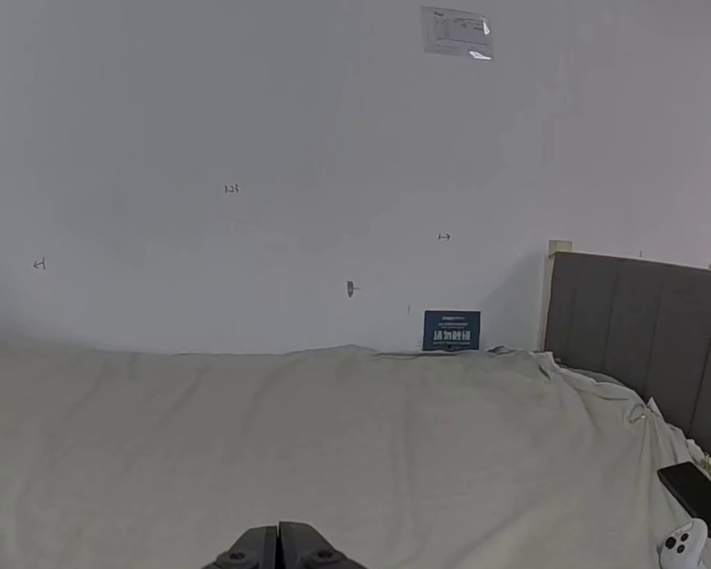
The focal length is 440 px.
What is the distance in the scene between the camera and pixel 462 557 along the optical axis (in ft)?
1.304

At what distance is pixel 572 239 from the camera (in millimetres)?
1325

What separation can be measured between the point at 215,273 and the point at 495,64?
41.92 inches

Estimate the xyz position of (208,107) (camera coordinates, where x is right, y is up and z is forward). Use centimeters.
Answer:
(-40.5, 52.1, 117.5)

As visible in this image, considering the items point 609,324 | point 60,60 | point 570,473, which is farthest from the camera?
point 60,60

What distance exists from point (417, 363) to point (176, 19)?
1.219m

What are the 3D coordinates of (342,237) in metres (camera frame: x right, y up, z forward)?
(-0.035, 0.132, 1.251)

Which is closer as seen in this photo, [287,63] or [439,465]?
[439,465]

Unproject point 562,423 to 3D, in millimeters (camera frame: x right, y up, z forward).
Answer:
(372, -233, 709)

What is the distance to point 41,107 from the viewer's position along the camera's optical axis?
1106 mm

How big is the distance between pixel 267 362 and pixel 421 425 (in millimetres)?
487

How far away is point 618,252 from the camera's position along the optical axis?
4.425 ft

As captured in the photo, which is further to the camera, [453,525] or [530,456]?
[530,456]

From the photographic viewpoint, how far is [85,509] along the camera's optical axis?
0.411 metres

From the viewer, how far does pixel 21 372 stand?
0.852 m

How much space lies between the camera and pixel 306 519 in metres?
0.454

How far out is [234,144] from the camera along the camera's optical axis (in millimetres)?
1194

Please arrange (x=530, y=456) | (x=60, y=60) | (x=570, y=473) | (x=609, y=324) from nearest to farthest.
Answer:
1. (x=570, y=473)
2. (x=530, y=456)
3. (x=609, y=324)
4. (x=60, y=60)

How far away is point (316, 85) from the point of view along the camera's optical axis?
3.940 ft

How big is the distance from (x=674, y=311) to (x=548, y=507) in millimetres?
476

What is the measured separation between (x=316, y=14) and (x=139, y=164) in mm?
691

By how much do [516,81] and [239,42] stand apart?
32.98 inches

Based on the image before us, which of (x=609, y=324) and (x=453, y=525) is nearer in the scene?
(x=453, y=525)
